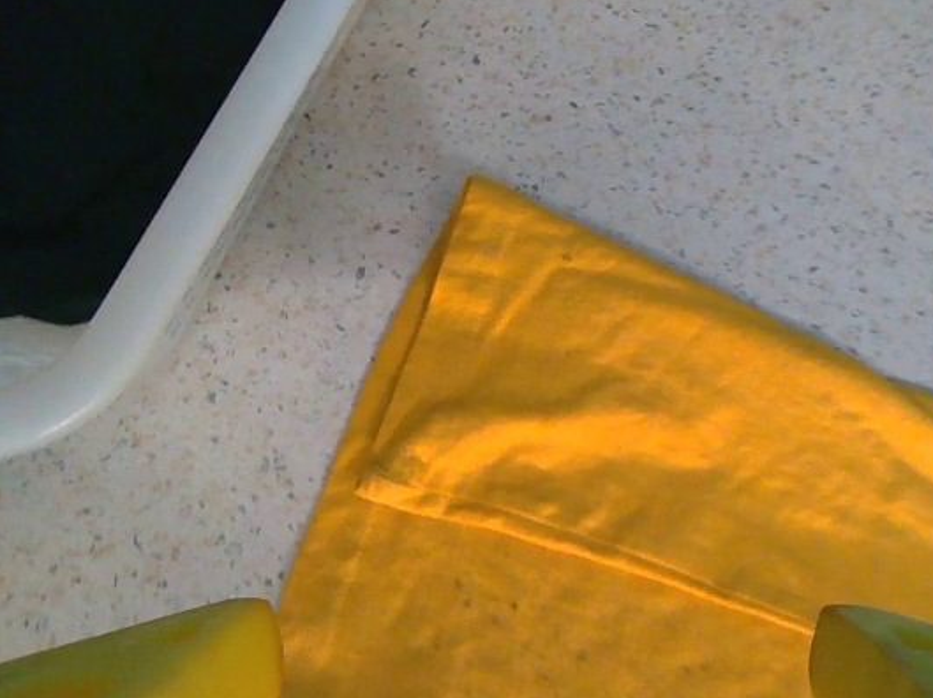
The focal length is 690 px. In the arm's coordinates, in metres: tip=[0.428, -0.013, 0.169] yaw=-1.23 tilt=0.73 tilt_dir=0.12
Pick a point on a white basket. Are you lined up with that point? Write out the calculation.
White basket: pixel (43, 379)
Where the gripper would land if it went straight down: (461, 586)
Error right in the image ≈ -0.093 m
Error up in the image ≈ 0.045 m
Image right, in the arm's axes = (cos(yaw), sin(yaw)) = (cos(-1.23), sin(-1.23)) = (0.334, -0.942)
Image up, in the arm's axes = (-sin(yaw), cos(yaw)) = (0.942, 0.334)
Move = error right × image right + error up × image up = -0.093 × (0.334, -0.942) + 0.045 × (0.942, 0.334) = (0.011, 0.103) m
Goal = tip + move = (0.428, -0.013) + (0.011, 0.103) = (0.439, 0.090) m
Length of the move = √(0.011² + 0.103²) = 0.104 m
Lined up (within 0.02 m)? 0.104 ≥ 0.02, so no
